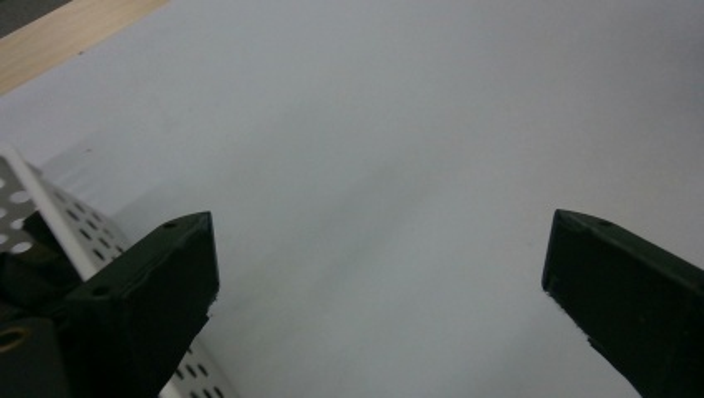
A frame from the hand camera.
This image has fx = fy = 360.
Which object has the greater depth, the spot at pixel 83,252 or the spot at pixel 550,204? Return JSON. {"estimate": "spot at pixel 550,204"}
what is distance of the spot at pixel 666,232 to the camera
(Unit: centimetres) Return JSON. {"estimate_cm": 24.1}
Can you measure the spot at pixel 327,259 to the spot at pixel 550,204, in centimetres? Return JSON. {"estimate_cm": 15.9}
